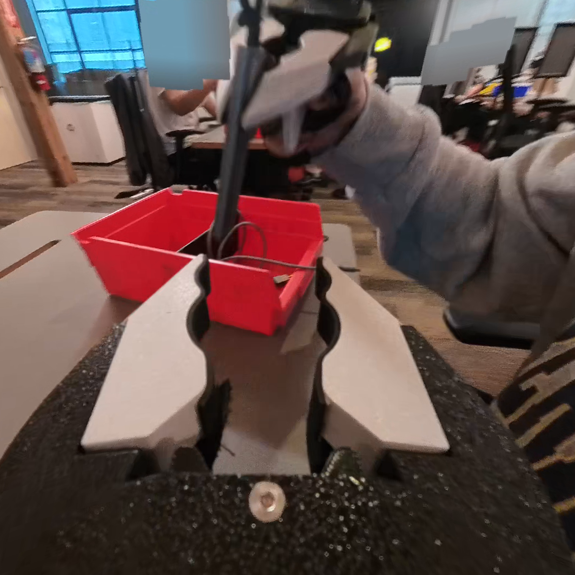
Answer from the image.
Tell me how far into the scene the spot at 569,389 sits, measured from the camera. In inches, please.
8.4 inches
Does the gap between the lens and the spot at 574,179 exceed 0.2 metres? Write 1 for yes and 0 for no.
1
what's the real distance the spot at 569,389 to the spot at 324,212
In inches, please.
97.1 inches
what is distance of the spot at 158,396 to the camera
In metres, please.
0.068 metres
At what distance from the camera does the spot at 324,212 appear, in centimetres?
258.3 centimetres
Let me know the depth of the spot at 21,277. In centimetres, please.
46.9 centimetres
